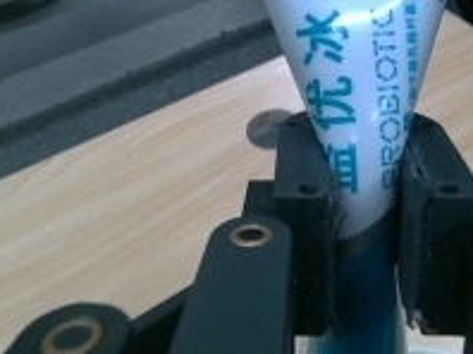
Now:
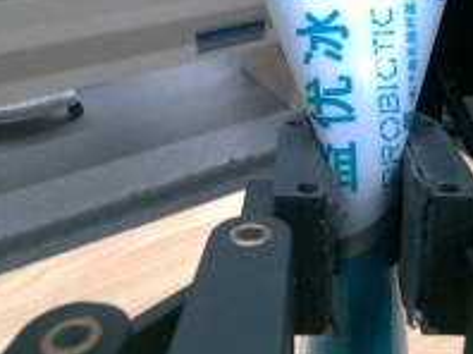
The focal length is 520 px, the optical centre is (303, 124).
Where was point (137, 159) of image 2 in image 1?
[126, 37]
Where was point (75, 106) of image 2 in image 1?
out of view
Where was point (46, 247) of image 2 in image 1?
[51, 130]
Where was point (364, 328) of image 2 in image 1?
moved
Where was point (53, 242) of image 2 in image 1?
[57, 125]
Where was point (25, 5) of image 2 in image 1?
out of view
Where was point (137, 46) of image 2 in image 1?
out of view
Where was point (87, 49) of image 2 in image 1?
out of view
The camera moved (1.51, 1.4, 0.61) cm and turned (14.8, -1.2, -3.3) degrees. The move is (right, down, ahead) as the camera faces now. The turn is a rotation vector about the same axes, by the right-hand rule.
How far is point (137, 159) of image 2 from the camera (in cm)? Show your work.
Same point in image 1: (126, 37)
Lens distortion: small
Without the rotation = (126, 37) rotated by (-14.8, 1.2, 3.3) degrees = (141, 163)
Shift in x = 141 - 137 = 4 px, too small to triangulate
Depth by eye: about 166.8 cm
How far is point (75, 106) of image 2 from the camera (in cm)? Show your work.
Same point in image 1: out of view, so can't triangulate
Depth by eye: about 189.8 cm
